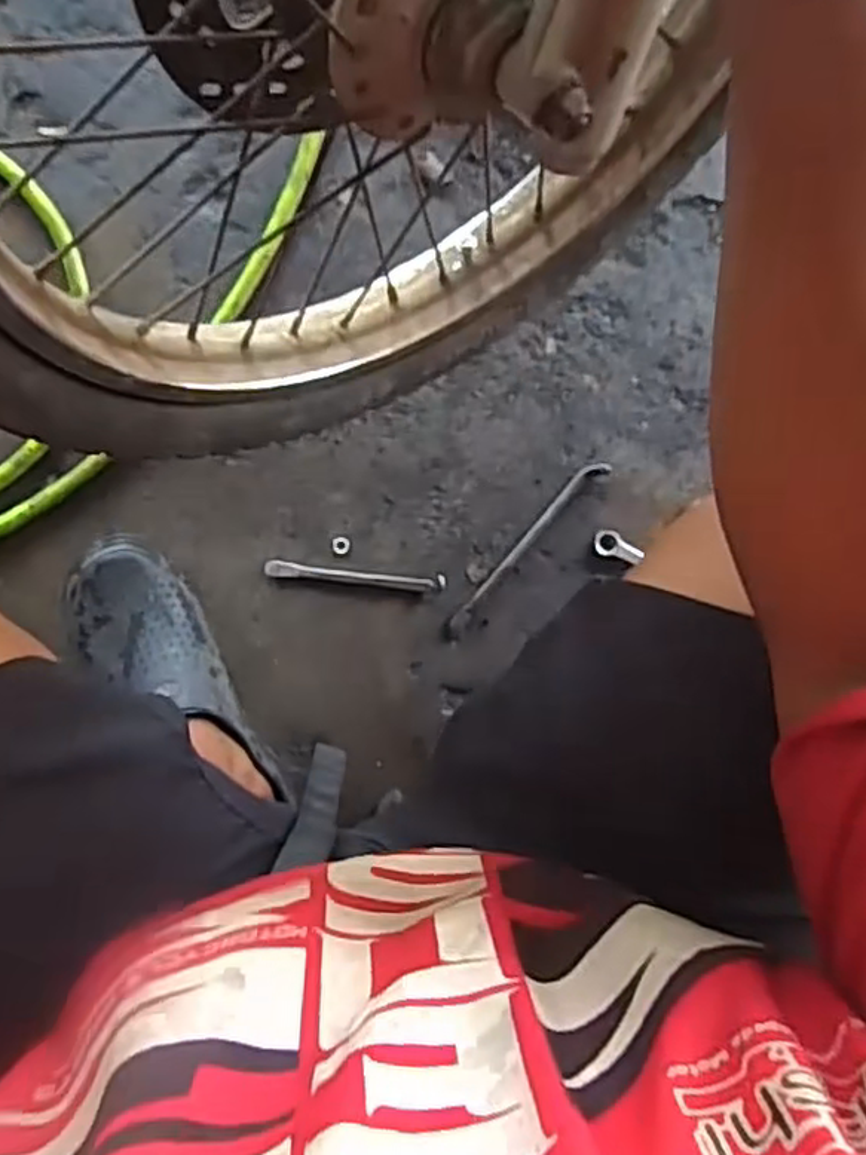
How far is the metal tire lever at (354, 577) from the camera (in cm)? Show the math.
Edges: (263, 568), (445, 585)
Real size ≈ 14.4 cm
Apparent size = √((445 - 263)² + (585 - 568)²) = 183 px
Focal length ≈ 910 px
Depth = focal length · real size / apparent size = 910 · 14.4 / 183 = 71.6 cm
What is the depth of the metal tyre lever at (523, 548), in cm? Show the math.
Edges: (602, 462), (443, 637)
Real size ≈ 18.6 cm
Apparent size = √((602 - 443)² + (637 - 462)²) = 236 px
Depth = focal length · real size / apparent size = 910 · 18.6 / 236 = 71.7 cm
